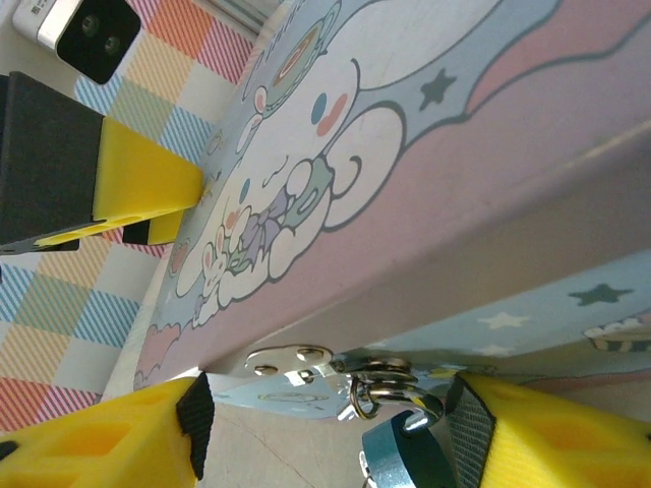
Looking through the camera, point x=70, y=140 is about 5.1 in away.
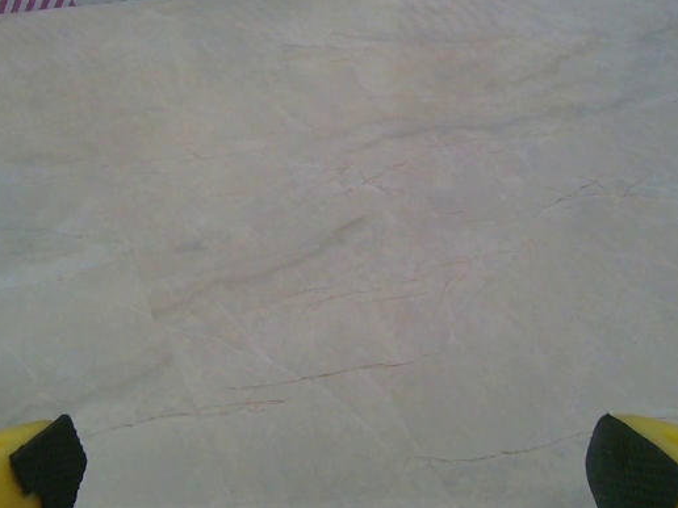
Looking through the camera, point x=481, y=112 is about 10.4 in away.
